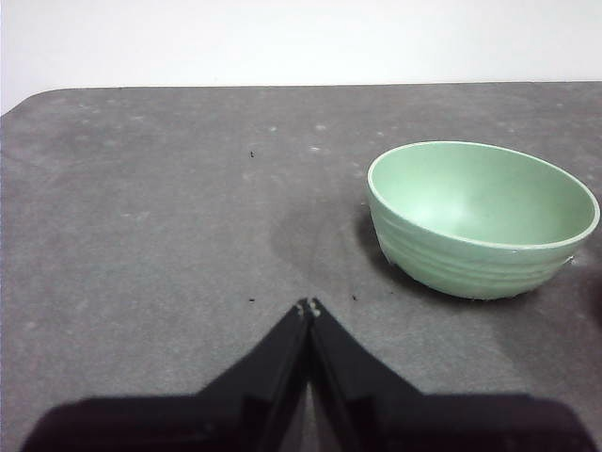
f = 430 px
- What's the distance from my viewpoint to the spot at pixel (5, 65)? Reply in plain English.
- Roughly 0.686 m from the viewpoint.
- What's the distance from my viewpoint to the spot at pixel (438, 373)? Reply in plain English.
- Roughly 0.256 m from the viewpoint.
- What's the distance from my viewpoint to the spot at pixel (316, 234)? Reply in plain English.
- Roughly 0.375 m from the viewpoint.
